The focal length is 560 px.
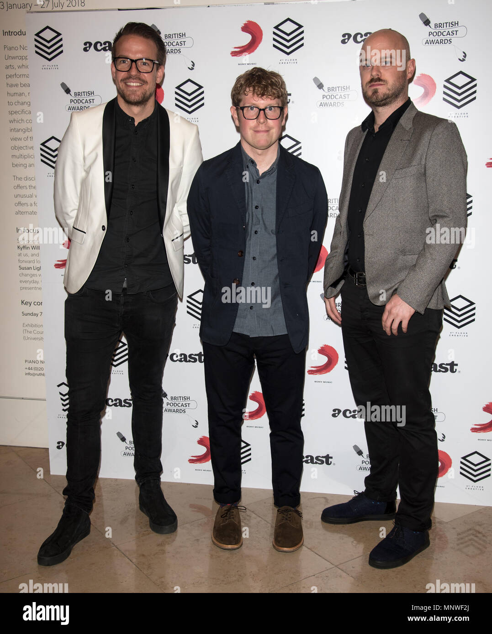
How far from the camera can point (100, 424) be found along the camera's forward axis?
132 inches

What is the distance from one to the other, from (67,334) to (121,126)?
3.45ft

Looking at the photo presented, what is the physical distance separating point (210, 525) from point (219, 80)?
2.44 metres

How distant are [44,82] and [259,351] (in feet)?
6.77

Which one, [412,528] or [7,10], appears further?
[7,10]

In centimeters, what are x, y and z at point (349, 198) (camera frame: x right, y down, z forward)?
(51, -59, 277)

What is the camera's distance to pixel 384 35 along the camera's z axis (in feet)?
8.35

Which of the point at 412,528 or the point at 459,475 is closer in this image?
the point at 412,528

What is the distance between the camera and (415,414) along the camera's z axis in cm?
257

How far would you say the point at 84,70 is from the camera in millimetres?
3213

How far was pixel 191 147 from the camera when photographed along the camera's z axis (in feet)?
9.45

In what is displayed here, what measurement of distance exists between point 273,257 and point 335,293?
0.48 m

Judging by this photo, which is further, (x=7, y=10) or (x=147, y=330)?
(x=7, y=10)

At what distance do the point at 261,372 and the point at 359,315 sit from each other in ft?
1.83

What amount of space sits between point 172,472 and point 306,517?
2.98 feet

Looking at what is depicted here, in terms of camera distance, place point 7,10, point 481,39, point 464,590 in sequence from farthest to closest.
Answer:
point 7,10 > point 481,39 > point 464,590

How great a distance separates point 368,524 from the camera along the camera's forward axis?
301 cm

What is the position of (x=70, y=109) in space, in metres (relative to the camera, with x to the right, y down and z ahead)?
(-1.02, -1.21, 3.26)

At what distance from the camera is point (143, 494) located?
302cm

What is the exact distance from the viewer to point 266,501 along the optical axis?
10.7ft

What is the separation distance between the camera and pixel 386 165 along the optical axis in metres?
2.54

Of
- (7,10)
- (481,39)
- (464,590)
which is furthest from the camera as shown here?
(7,10)
